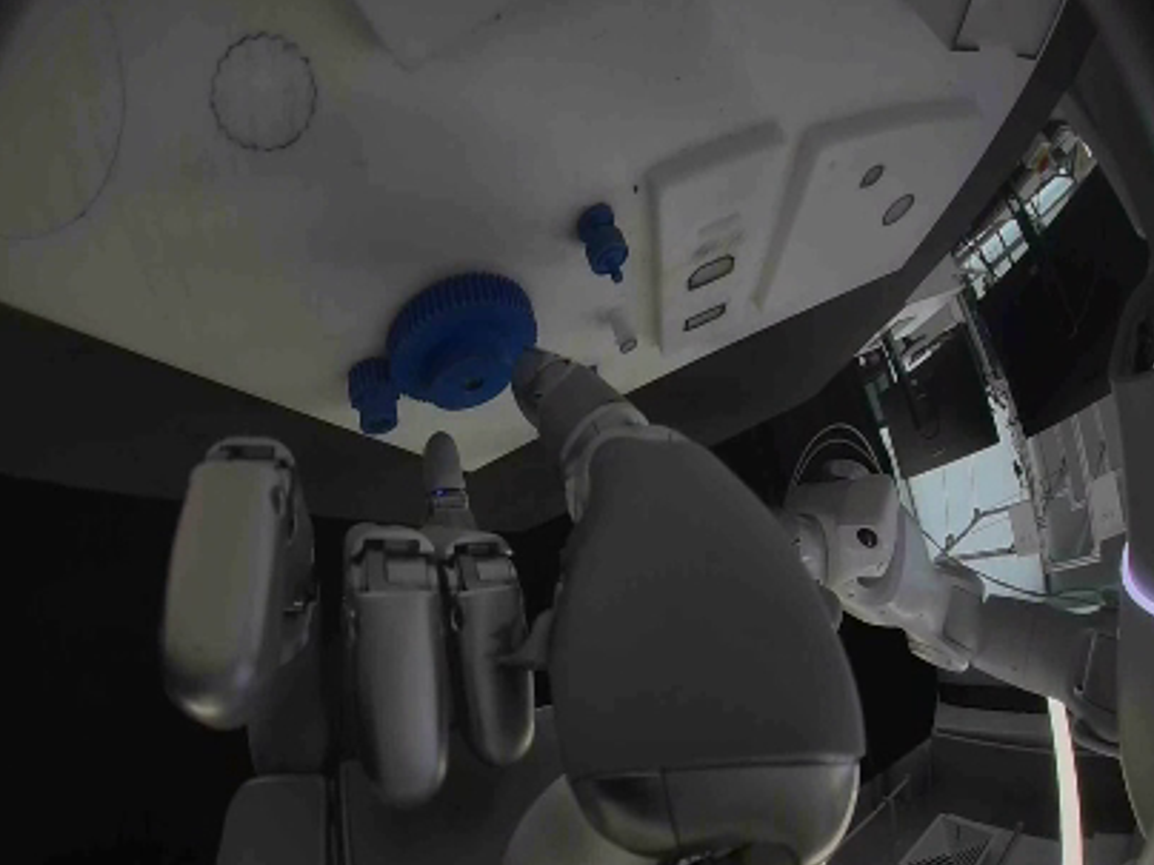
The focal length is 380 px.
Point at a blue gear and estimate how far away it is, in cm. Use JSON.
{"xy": [452, 346], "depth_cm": 13.3}
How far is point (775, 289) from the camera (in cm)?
18.5
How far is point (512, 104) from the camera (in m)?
0.076
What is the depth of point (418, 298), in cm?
12.3
